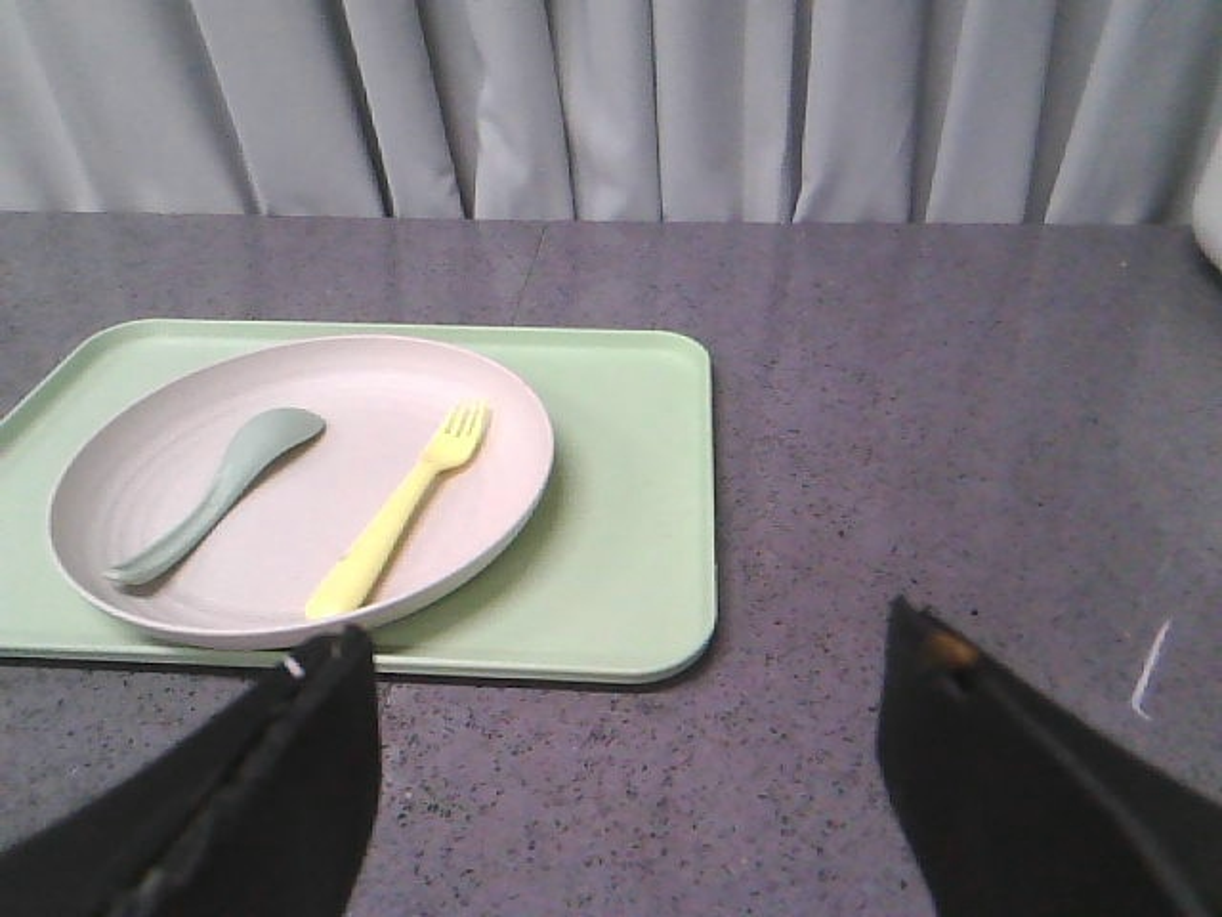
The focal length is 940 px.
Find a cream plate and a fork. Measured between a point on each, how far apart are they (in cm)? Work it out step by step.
Cream plate: at (384, 390), depth ≈ 52.4 cm
Fork: at (455, 440), depth ≈ 48.6 cm
Difference in the image plane ≈ 5.3 cm
Depth difference = 52.4 - 48.6 = 3.8 cm
Straight-line distance = sqrt(difference in the image plane^2 + depth difference^2) = sqrt(5.3^2 + 3.8^2) = 6.5 cm
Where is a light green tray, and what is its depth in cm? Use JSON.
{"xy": [600, 593], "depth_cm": 40.6}
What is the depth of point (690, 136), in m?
0.723
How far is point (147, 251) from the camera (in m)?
0.719
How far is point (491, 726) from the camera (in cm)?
35.4
